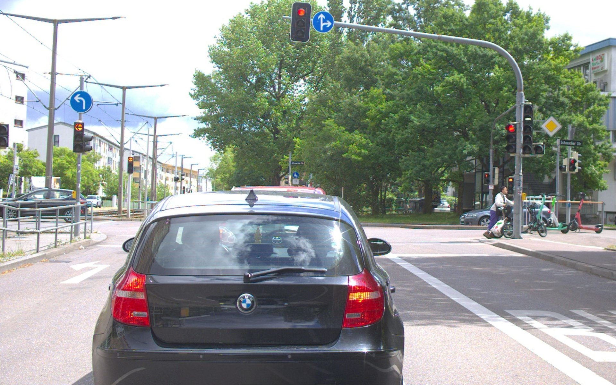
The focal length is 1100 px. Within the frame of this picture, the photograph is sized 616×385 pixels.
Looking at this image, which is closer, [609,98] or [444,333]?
[444,333]

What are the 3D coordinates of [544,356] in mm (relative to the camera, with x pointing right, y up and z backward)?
(2090, -1465, -9637)

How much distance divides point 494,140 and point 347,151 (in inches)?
512

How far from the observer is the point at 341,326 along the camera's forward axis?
550 centimetres

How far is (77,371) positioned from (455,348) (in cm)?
346

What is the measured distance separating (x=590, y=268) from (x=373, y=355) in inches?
586

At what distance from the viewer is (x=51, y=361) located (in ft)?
30.1

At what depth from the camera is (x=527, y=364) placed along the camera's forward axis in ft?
30.4

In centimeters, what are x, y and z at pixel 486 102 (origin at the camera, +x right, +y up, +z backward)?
(939, 444, -5700)

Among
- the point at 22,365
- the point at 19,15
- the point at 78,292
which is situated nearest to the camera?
the point at 22,365

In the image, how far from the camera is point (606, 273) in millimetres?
18484

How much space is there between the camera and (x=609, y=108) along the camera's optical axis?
188 feet

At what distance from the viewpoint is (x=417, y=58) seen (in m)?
61.8

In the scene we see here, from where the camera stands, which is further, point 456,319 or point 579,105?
point 579,105

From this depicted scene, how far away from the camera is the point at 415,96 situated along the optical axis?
58.4m

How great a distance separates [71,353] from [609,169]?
51.8m

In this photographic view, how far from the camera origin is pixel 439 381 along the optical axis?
330 inches

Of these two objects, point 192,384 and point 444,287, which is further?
point 444,287

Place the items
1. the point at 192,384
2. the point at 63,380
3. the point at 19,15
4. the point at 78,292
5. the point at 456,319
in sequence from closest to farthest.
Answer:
the point at 192,384, the point at 63,380, the point at 456,319, the point at 78,292, the point at 19,15

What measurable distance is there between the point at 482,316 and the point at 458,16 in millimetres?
48323

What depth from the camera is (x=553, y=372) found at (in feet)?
28.9

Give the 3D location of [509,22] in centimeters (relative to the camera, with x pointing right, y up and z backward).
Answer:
(1070, 870, -5785)

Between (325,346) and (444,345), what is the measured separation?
494 centimetres
